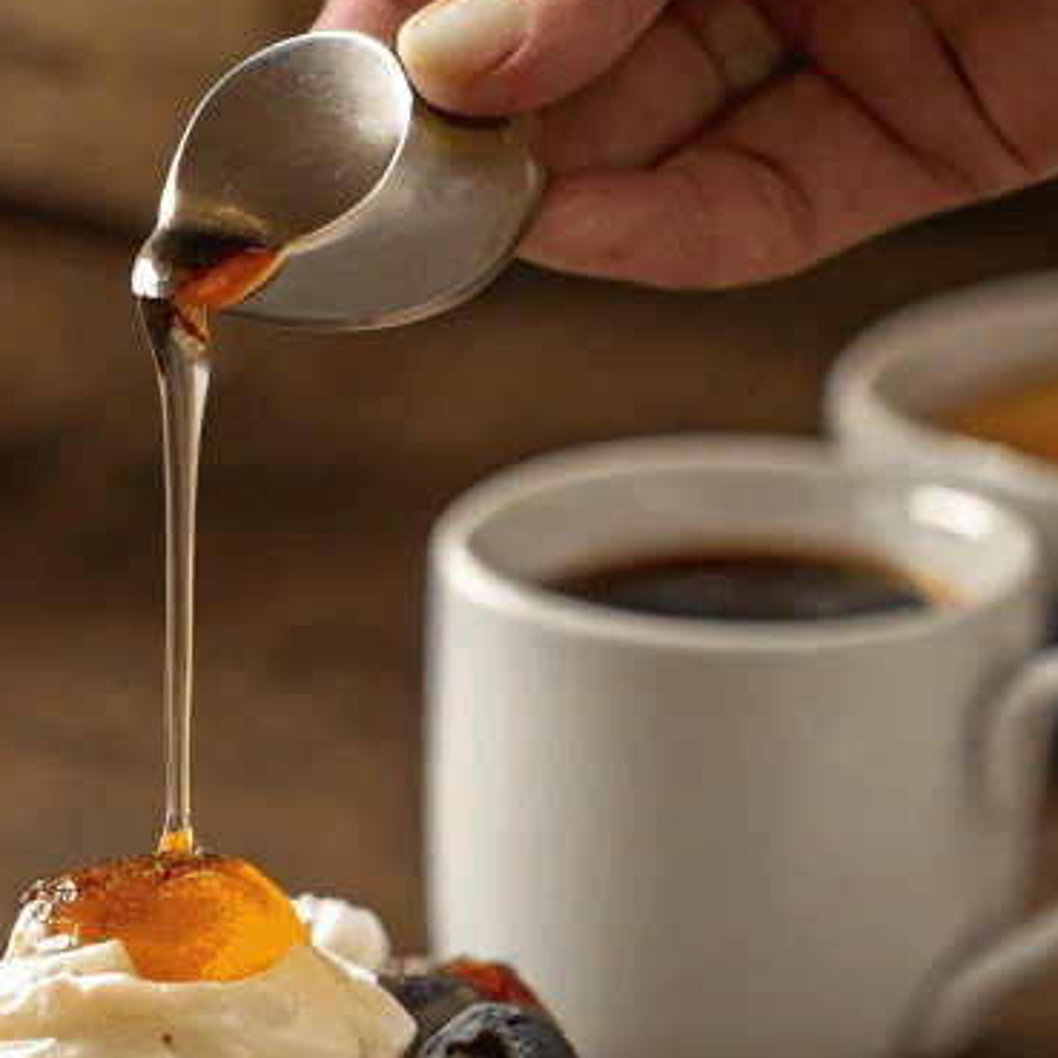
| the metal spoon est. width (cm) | 3.9 |
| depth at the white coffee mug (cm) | 75.7 |
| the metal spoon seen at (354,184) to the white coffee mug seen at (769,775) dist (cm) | 14.4 |
